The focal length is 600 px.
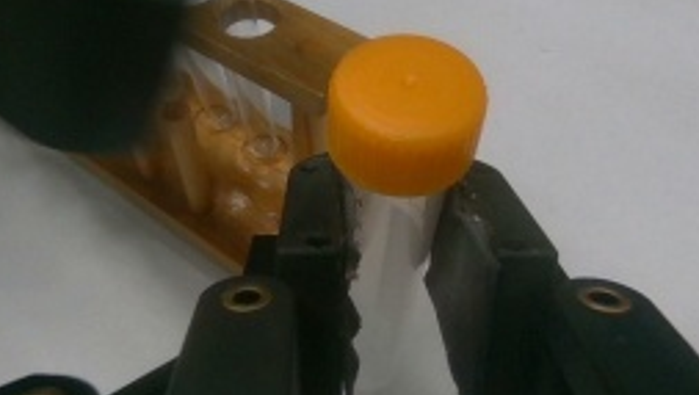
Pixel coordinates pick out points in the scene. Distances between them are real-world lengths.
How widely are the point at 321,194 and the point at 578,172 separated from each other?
230 millimetres

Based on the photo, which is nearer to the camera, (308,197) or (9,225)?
(308,197)

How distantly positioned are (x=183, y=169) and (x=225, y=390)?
175mm

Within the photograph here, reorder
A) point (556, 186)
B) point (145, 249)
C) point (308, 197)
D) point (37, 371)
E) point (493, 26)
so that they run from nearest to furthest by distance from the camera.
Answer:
point (308, 197) → point (37, 371) → point (145, 249) → point (556, 186) → point (493, 26)

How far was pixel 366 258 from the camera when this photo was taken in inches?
3.42

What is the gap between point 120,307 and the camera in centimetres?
23.3

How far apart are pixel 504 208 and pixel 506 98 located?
0.807 ft

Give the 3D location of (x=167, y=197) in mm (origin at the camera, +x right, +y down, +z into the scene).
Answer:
(-76, 0, 249)

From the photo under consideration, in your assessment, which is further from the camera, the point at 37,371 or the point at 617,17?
the point at 617,17

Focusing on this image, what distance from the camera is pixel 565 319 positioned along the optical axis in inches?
2.68

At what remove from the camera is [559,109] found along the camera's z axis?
0.313 meters

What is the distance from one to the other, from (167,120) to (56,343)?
0.096m

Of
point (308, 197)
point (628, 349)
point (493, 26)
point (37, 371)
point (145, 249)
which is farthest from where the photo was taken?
point (493, 26)

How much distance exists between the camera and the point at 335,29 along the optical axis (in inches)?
8.21

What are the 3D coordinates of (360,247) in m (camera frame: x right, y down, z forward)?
(0.002, 0.007, 0.085)

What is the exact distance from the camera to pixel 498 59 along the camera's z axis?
0.335 meters

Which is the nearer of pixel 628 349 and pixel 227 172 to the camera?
pixel 628 349

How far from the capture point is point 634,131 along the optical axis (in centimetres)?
30.6

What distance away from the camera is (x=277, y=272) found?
0.076 meters

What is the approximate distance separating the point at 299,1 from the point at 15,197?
194 millimetres

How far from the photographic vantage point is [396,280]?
91 mm

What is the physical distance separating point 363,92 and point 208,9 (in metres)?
0.167

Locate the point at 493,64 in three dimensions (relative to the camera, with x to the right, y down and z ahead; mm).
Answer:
(79, -73, 332)
